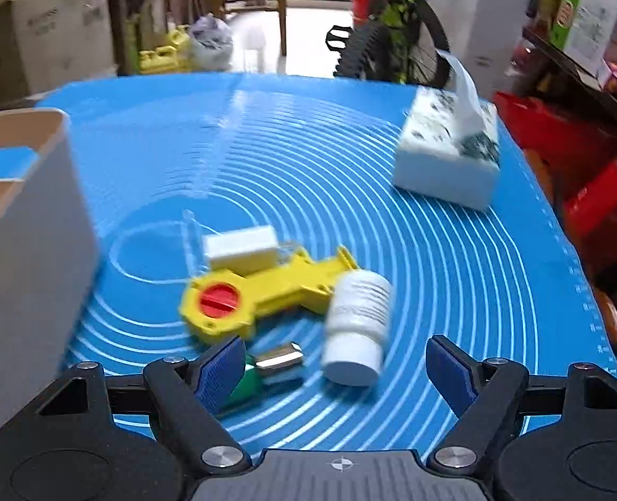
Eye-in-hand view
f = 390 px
When the spot at (543,302) and the white pill bottle at (357,327) are compared by camera distance, the farther is the spot at (543,302).
In terms of distance to the camera, between the small white block at (240,247) and the blue mat at (291,154) the larger belongs to the blue mat.
The distance of the red dial at (218,300) from the bicycle at (396,17) is about 869 mm.
The red dial at (218,300) has a depth from the camera of 229 mm.
Between the tissue box at (449,154) and the bicycle at (396,17), the more distant from the lens is the bicycle.
For the spot at (587,377) versus the spot at (26,229), closer to the camera is the spot at (587,377).
